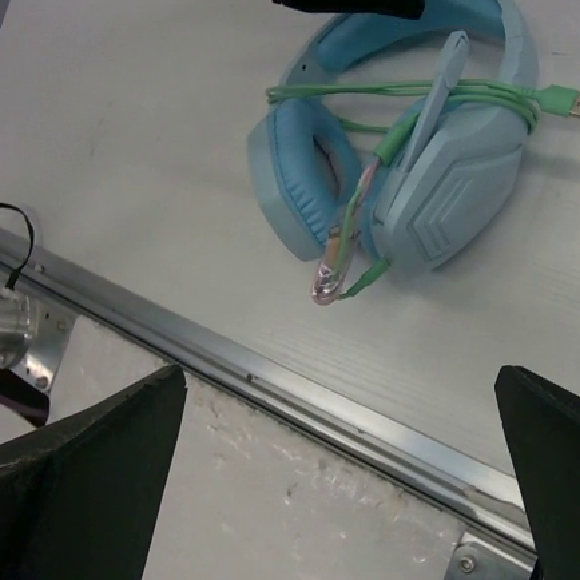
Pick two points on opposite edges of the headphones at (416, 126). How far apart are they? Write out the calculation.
True span ≈ 18.1 cm
Edge pixels: (261, 206), (537, 65)
Span in pixels = √((537 - 261)² + (206 - 65)²) = 310 px
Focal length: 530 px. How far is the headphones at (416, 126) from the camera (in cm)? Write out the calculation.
Distance = focal length · true span / span in pixels = 530 · 18.1 / 310 = 30.9 cm
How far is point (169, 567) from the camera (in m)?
0.423
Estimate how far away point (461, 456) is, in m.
0.340
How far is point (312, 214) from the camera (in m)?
0.316
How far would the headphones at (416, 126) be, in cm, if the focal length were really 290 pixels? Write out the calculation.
Distance = focal length · true span / span in pixels = 290 · 18.1 / 310 = 16.9 cm
